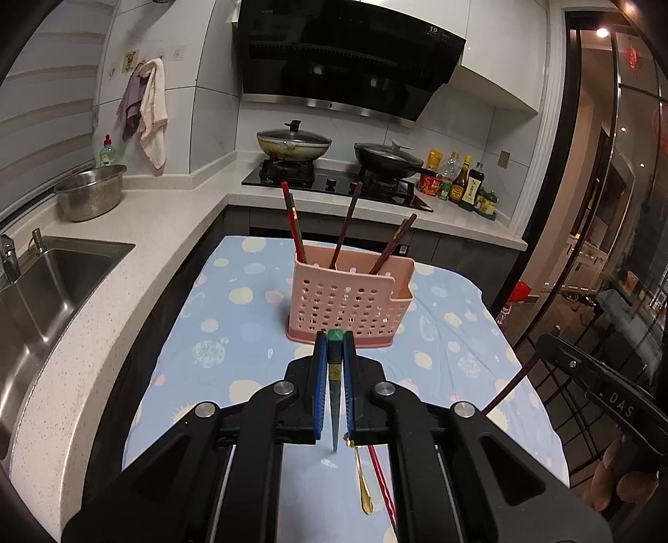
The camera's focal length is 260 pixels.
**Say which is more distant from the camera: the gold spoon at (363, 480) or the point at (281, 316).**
Looks like the point at (281, 316).

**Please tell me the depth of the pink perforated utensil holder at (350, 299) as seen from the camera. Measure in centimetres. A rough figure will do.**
Roughly 36 centimeters.

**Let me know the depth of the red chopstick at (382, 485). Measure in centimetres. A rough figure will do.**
About 22 centimeters from the camera.

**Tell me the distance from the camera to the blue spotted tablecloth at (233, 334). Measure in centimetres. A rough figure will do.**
Maybe 38 centimeters.

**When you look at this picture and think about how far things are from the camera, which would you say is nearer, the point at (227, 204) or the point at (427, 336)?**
The point at (427, 336) is closer to the camera.

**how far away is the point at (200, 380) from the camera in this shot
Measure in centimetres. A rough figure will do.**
That's 30 centimeters.

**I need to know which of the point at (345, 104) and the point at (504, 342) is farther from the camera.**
The point at (345, 104) sits farther back.

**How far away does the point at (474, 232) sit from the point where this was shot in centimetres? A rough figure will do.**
It's roughly 92 centimeters from the lens.

